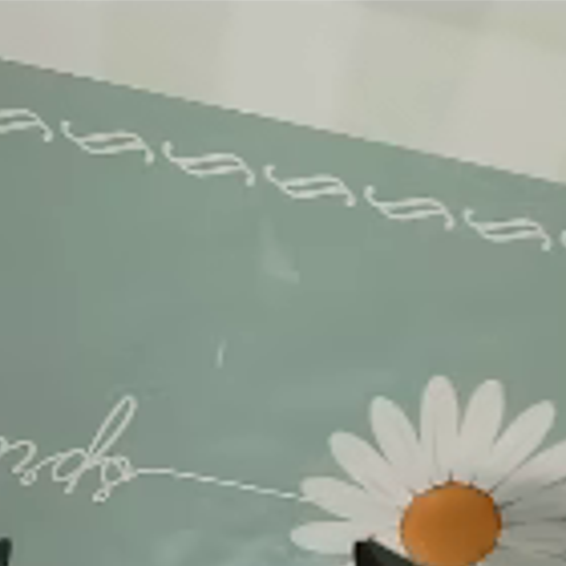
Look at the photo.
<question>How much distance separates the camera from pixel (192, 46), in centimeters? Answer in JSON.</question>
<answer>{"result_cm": 33.3}</answer>
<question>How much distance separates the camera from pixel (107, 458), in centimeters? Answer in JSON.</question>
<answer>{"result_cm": 35.9}</answer>
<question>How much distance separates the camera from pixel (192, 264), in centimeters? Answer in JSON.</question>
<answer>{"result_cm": 34.9}</answer>
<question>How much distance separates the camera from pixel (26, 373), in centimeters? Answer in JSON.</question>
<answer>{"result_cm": 34.8}</answer>
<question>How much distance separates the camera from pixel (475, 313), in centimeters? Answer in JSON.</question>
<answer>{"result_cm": 36.4}</answer>
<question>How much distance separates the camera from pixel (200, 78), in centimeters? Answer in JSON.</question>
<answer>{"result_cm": 33.6}</answer>
